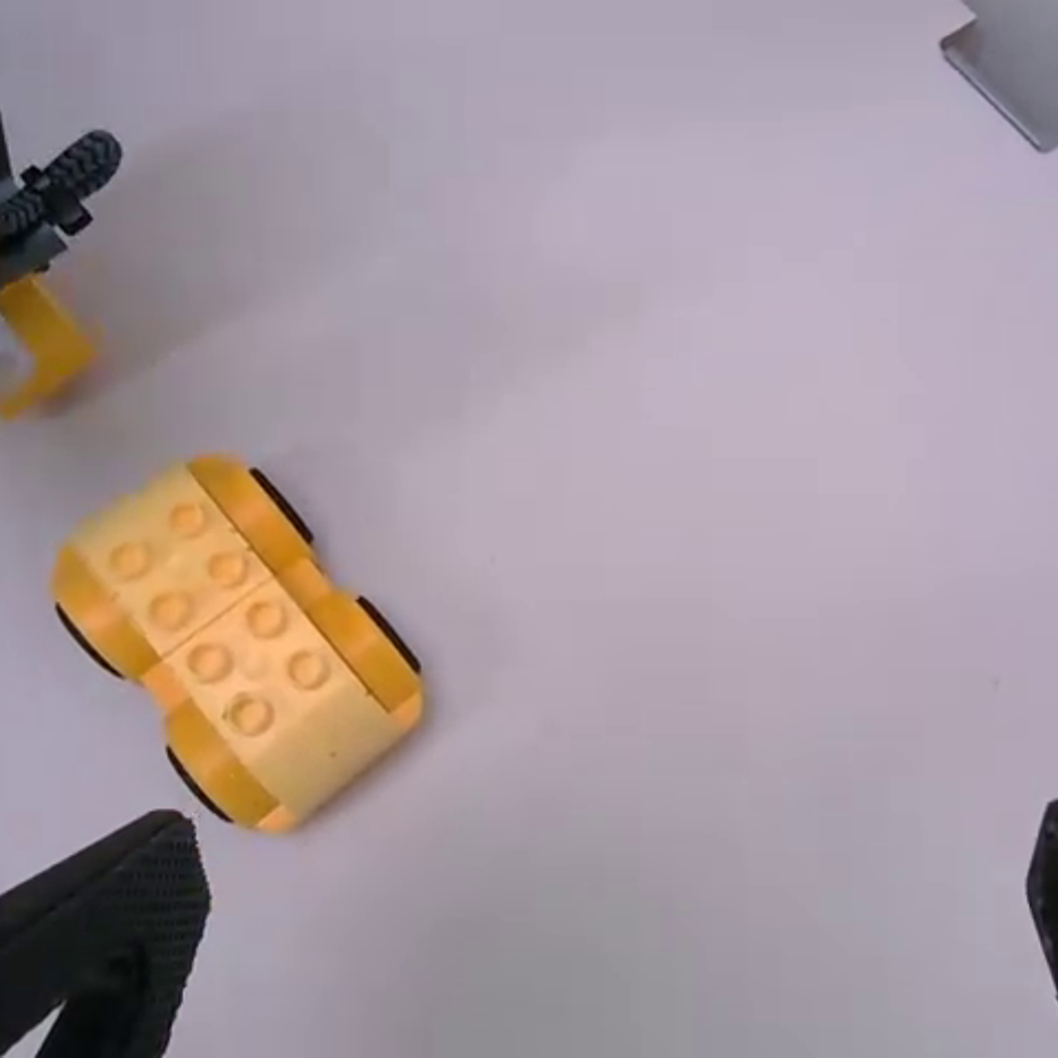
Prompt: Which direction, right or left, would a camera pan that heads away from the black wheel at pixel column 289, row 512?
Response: right

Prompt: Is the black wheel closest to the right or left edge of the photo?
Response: left

